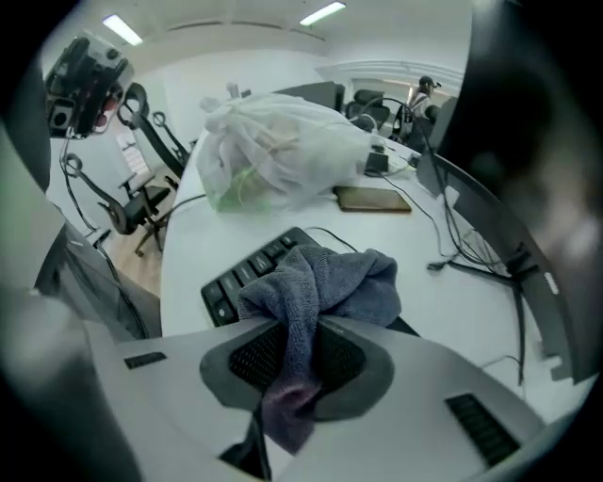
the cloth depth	0.102 metres.
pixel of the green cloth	Not in frame.
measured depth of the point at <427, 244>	0.193 metres.
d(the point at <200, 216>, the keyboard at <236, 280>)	0.172 metres.
